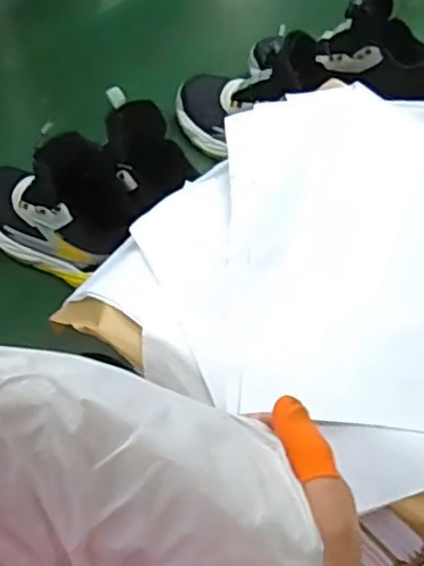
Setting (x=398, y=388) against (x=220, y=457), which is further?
(x=398, y=388)

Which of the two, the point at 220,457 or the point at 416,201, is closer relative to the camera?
the point at 220,457

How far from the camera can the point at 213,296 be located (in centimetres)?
54.1

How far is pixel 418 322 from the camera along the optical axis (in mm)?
552

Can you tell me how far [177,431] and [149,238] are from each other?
0.353 metres

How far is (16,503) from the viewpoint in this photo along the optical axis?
23.5 cm

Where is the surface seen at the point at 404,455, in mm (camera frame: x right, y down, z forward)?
(135, 125, 492)

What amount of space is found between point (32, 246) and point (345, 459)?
48.7 cm

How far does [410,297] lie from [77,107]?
639 millimetres

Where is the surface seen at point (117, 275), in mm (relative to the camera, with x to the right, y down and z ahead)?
(-85, -6, 591)

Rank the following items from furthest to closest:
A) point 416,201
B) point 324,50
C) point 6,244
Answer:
1. point 324,50
2. point 6,244
3. point 416,201

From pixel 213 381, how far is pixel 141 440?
0.867ft

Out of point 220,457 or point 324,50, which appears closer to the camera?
point 220,457

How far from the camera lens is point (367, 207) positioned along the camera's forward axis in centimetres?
61.5

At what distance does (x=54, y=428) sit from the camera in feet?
0.771

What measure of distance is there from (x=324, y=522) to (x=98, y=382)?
0.371 feet

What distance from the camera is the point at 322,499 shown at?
0.288 meters

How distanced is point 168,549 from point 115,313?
31.6 centimetres

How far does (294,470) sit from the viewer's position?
0.297 meters

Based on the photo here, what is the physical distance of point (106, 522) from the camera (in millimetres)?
241

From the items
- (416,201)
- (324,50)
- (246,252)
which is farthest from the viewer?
(324,50)

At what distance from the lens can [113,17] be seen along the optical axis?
51.54 inches

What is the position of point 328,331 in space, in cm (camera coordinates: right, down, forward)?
(8.8, 4.0, 53.7)
